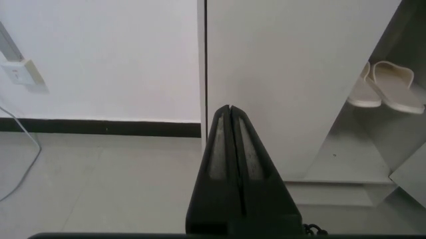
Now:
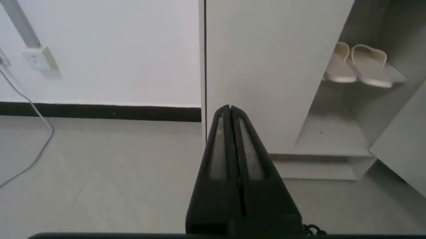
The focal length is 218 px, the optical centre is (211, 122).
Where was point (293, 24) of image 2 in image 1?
[314, 45]
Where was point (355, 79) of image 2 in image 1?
[379, 103]
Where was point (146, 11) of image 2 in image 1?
[138, 21]
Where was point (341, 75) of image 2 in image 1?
[364, 99]
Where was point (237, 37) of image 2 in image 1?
[244, 60]
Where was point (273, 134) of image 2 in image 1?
[282, 162]
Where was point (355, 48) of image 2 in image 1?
[377, 65]
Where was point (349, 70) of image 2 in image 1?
[371, 91]
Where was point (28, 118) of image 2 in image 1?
[12, 134]
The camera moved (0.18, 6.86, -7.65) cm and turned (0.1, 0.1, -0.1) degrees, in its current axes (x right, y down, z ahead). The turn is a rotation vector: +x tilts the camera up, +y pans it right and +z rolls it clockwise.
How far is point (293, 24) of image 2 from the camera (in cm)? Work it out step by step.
Same point in image 1: (314, 45)
Lens distortion: small
With the camera's turn undone = (314, 45) rotated by (-0.1, -0.1, 0.1) degrees = (314, 46)
Disparity in y = 46 − 24 = 22 px
Pixels from centre = 46 − 122 = -76 px
Depth = (focal length × move down − pixels from centre × move ahead) ÷ disparity = (218 × 6.86 − (-76) × (-7.65)) ÷ 22 = (1495.48 − 581.4) ÷ 22 = 914.08 ÷ 22 = 41.5 cm
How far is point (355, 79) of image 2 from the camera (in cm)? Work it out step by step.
Same point in image 1: (379, 103)
Lens distortion: small
With the camera's turn undone = (379, 103) rotated by (-0.1, -0.1, 0.1) degrees = (378, 104)
Disparity in y = 104 − 79 = 25 px
Pixels from centre = 104 − 122 = -18 px
Depth = (focal length × move down − pixels from centre × move ahead) ÷ disparity = (218 × 6.86 − (-18) × (-7.65)) ÷ 25 = (1495.48 − 137.7) ÷ 25 = 1357.78 ÷ 25 = 54.3 cm
